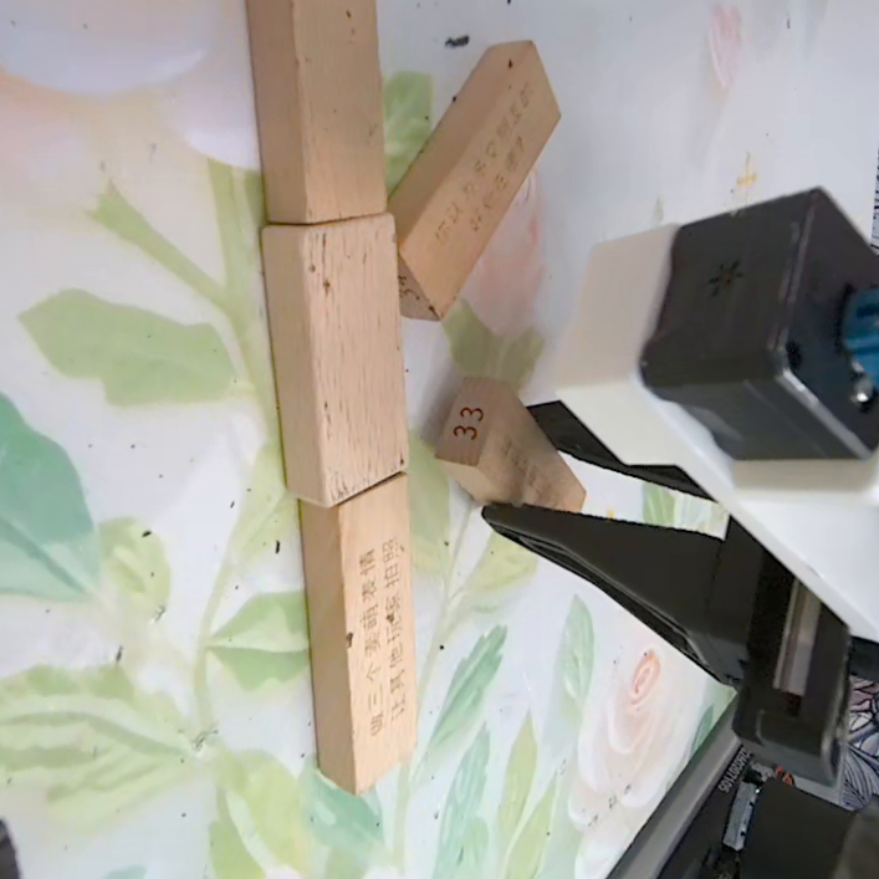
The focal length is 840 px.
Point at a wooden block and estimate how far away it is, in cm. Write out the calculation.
Pixel: (469, 169)
Opposite edges: (422, 151), (510, 203)
Apparent span = √((510 - 422)² + (203 - 151)²) = 102 px
Actual span ≈ 2.8 cm
Depth = focal length · actual span / apparent span = 840 · 2.8 / 102 = 23.1 cm
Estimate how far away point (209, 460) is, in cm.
18.1
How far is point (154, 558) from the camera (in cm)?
17.3
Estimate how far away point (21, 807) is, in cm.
15.8
